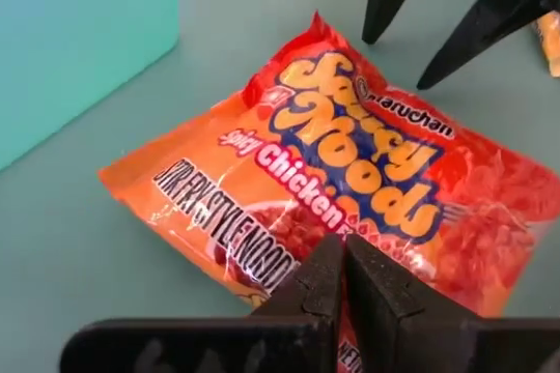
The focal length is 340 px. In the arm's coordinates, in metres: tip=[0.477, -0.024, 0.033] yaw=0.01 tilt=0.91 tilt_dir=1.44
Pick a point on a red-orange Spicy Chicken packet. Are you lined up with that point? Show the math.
Red-orange Spicy Chicken packet: pixel (340, 202)
Going straight down, the gripper lands at: (324, 275)
Offset right in the picture ≈ -0.003 m
Offset up in the picture ≈ 0.012 m
Picture right, in the arm's axes = (cos(yaw), sin(yaw)) = (cos(0.01), sin(0.01)) = (1.000, 0.010)
Picture up, in the arm's axes = (-sin(yaw), cos(yaw)) = (-0.010, 1.000)
Move = offset right × picture right + offset up × picture up = -0.003 × (1.000, 0.010) + 0.012 × (-0.010, 1.000) = (-0.003, 0.012) m
Target = tip + move = (0.477, -0.024) + (-0.003, 0.012) = (0.474, -0.012) m
Length of the move = √((-0.003)² + 0.012²) = 0.012 m
Lined up (within 0.02 m)? 0.012 < 0.02, so yes
